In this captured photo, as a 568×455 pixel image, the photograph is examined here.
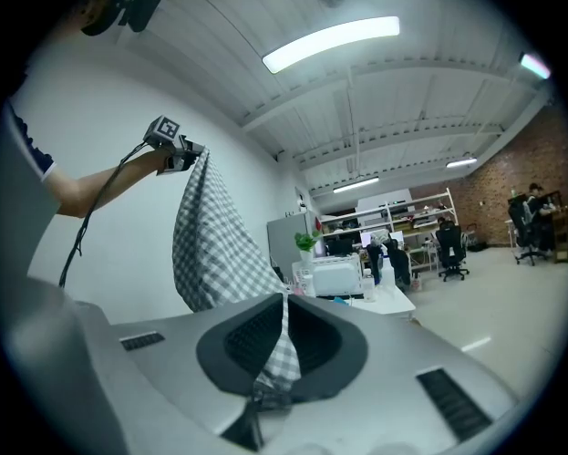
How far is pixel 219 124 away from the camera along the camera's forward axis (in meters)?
1.19

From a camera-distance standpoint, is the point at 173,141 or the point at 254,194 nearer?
the point at 173,141

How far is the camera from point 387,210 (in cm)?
298.4

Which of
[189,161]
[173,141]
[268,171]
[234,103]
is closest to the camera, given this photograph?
[173,141]

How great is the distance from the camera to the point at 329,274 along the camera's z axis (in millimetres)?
790

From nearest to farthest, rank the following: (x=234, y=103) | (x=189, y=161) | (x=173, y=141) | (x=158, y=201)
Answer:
1. (x=173, y=141)
2. (x=189, y=161)
3. (x=158, y=201)
4. (x=234, y=103)

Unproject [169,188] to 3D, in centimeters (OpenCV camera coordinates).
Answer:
(-75.3, -25.6, 72.2)

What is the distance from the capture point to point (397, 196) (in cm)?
371.8

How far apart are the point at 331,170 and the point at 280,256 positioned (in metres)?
2.68

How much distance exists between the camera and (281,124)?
1739 millimetres

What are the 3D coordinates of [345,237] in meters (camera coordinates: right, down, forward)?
(1.862, 0.303, 3.887)

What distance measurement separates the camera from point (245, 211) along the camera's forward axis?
1376 mm

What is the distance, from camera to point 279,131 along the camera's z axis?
187.4 centimetres

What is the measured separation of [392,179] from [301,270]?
4308mm

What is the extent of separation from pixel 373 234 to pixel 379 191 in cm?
246.5

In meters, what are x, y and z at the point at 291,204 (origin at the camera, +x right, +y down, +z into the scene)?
(0.114, -0.357, 2.108)

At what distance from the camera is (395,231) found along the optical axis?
291.0cm

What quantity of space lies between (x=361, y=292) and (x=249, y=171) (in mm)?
1619

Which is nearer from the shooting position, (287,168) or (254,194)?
(254,194)

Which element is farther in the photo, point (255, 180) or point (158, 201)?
point (255, 180)

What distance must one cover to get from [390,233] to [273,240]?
2.62m

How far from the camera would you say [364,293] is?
2.057ft

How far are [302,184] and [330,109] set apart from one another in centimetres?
141.5
